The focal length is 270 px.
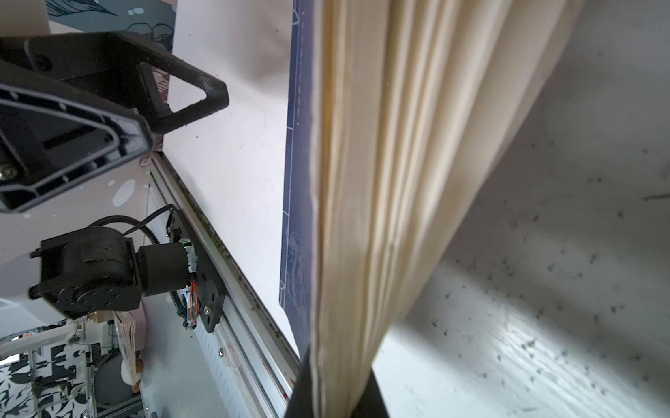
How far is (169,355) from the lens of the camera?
51.6 centimetres

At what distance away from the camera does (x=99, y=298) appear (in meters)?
0.297

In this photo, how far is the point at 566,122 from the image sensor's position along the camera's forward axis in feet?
0.350

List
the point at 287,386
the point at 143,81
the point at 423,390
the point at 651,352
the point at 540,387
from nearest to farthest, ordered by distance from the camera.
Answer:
the point at 651,352, the point at 540,387, the point at 423,390, the point at 143,81, the point at 287,386

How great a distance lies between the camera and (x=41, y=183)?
0.410ft

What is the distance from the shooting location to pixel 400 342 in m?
0.166

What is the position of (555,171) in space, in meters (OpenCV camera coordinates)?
(0.090, -0.014, 0.110)

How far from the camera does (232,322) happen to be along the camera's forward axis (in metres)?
0.327

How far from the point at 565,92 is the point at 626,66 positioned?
0.017 meters

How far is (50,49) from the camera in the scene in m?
0.145

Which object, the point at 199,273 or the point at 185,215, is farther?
the point at 185,215

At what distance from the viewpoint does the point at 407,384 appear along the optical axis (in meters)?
0.164

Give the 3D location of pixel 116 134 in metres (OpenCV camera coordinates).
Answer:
(-0.096, -0.031, 0.119)

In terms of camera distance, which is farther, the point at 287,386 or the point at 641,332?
the point at 287,386

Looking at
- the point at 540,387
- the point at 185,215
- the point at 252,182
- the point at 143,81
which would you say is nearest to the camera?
the point at 540,387

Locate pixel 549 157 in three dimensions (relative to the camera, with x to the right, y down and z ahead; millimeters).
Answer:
(88, -20, 111)

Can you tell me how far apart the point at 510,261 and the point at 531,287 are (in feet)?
0.040

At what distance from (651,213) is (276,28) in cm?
26.9

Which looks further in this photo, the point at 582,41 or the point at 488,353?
the point at 488,353

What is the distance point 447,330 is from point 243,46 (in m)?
0.308

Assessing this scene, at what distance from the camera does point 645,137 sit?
92mm

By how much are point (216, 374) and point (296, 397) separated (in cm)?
35.6

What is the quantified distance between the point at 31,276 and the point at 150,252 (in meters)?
0.104
